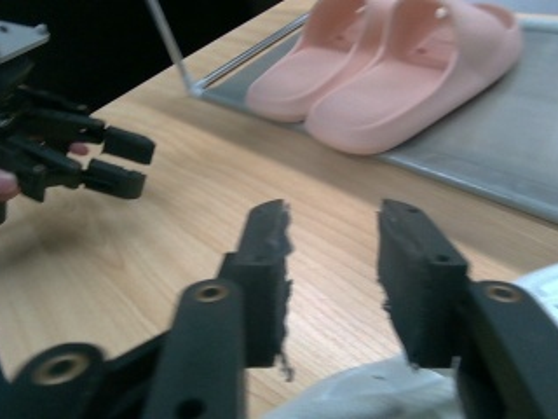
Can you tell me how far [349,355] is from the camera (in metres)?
0.211

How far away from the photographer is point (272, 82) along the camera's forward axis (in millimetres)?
377

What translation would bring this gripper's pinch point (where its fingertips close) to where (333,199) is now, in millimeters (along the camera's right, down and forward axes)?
(28, -14, 185)

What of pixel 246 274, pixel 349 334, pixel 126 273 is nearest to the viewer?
pixel 246 274

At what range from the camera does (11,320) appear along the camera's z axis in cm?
29.9

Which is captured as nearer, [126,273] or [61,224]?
[126,273]

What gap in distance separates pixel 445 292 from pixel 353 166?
9.85 inches

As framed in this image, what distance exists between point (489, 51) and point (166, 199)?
314mm

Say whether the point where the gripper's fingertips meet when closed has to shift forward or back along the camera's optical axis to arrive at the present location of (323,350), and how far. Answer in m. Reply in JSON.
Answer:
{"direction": "forward", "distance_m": 0.106}

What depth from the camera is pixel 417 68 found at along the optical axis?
1.124 feet

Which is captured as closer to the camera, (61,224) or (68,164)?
(68,164)

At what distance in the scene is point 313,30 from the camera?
1.367 ft

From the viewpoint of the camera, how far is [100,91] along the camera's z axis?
1.200m

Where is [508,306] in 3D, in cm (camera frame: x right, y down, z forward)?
(4.1, 1.7, 6.5)

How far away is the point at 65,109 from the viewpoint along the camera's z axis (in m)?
0.314

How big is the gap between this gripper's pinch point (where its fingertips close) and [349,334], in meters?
0.130

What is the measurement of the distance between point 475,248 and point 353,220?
0.275ft

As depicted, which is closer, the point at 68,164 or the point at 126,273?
the point at 68,164

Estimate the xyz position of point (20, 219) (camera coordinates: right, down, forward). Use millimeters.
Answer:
(-259, 10, 393)

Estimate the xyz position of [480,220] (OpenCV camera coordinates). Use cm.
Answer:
(13.6, 0.8, 24.7)

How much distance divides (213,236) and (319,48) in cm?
24.8

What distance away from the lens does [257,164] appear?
1.155 feet

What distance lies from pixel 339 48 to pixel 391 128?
158 mm

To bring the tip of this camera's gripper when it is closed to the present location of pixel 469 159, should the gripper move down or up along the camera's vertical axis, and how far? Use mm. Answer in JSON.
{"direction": "up", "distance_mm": 45}

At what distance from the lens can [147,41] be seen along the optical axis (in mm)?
1188

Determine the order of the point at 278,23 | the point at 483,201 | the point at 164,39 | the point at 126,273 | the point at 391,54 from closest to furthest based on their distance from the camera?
the point at 483,201 < the point at 126,273 < the point at 391,54 < the point at 164,39 < the point at 278,23

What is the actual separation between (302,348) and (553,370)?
18.2 centimetres
